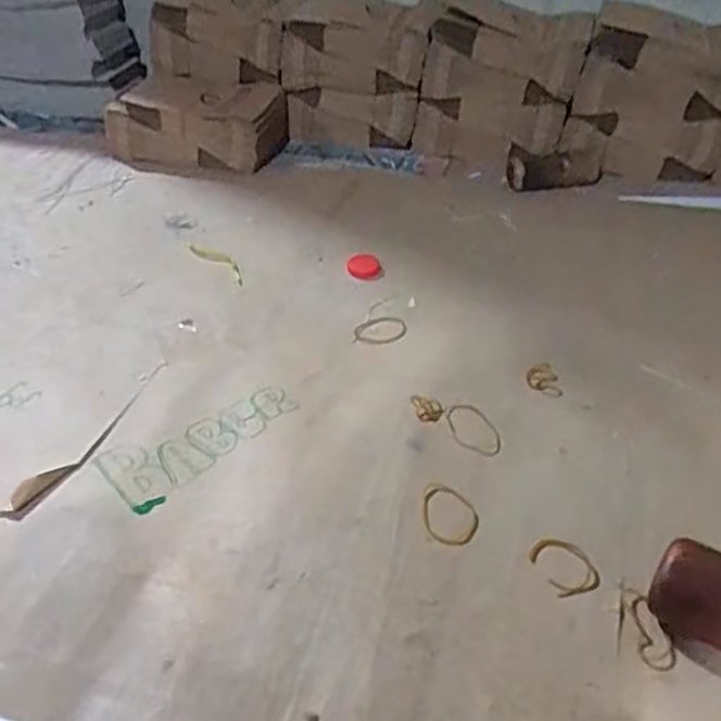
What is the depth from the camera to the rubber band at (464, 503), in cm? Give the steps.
Edge pixels: (449, 487), (449, 546)
Physical span parallel to the image plane ≈ 3.9 cm
Apparent span = 546 − 487 = 59 px
Focal length ≈ 770 px
Distance = focal length × physical span ÷ apparent span = 770 × 3.9 ÷ 59 = 50.9 cm
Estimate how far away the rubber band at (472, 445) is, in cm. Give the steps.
Edge pixels: (450, 406), (495, 455)
Physical span parallel to the image plane ≈ 4.9 cm
Apparent span = √((495 − 450)² + (455 − 406)²) = 67 px
Distance = focal length × physical span ÷ apparent span = 770 × 4.9 ÷ 67 = 56.3 cm
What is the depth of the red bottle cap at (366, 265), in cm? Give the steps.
Edge pixels: (346, 266), (381, 267)
Physical span parallel to the image plane ≈ 3.4 cm
Apparent span = √((381 − 346)² + (267 − 266)²) = 35 px
Distance = focal length × physical span ÷ apparent span = 770 × 3.4 ÷ 35 = 74.8 cm
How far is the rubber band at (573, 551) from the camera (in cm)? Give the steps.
Edge pixels: (541, 538), (585, 593)
Physical span parallel to the image plane ≈ 4.4 cm
Apparent span = √((585 − 541)² + (593 − 538)²) = 70 px
Distance = focal length × physical span ÷ apparent span = 770 × 4.4 ÷ 70 = 48.4 cm
